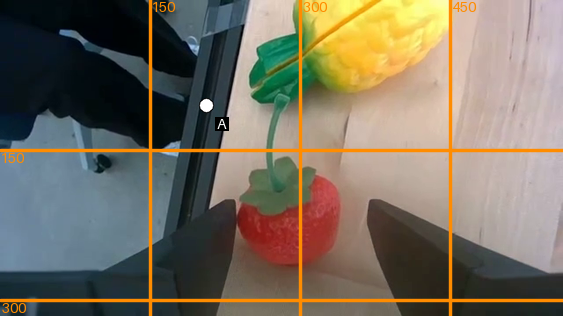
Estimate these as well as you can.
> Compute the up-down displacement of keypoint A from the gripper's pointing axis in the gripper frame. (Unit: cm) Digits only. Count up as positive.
+3.2
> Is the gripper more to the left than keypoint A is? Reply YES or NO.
NO.
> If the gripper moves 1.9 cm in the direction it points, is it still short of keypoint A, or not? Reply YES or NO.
YES.
